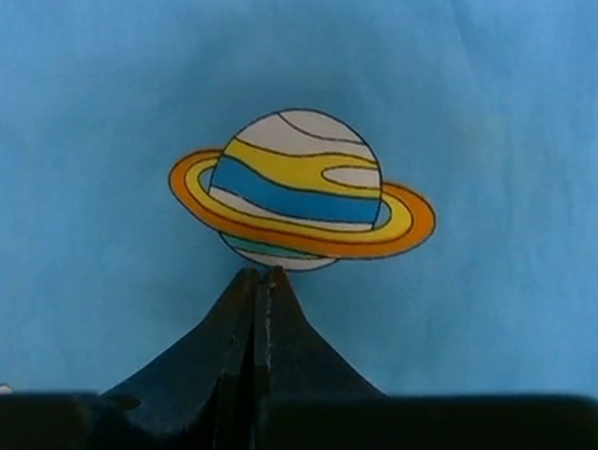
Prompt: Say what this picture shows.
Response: A dark gripper is in front of a light blue, fabric-like surface with a colourful cartoon ringed planet on it.

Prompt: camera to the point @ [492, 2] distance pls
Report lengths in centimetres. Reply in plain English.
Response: Looking through the camera, the point @ [492, 2] is about 12.3 cm away.

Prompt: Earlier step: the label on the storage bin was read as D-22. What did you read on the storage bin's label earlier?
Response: The storage bin's label read D-22.

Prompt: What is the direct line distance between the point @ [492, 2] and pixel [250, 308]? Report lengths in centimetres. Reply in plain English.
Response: The estimated distance from pixel [250, 308] to the point @ [492, 2] is 7.5 cm.

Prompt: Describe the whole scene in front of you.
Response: A light blue surface that looks like cloth fills most of the view, with a cartoon planet on it in white, yellow and blue bands and an orange and yellow ring. My dark gripper comes up from the bottom edge, with its tips close together just below the planet. A small bit of something pale shows at the lower left edge.

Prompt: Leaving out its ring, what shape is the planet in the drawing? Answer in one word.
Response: Round

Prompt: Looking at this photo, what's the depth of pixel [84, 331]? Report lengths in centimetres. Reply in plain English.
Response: From where the picture was taken, pixel [84, 331] is about 16.5 cm away.

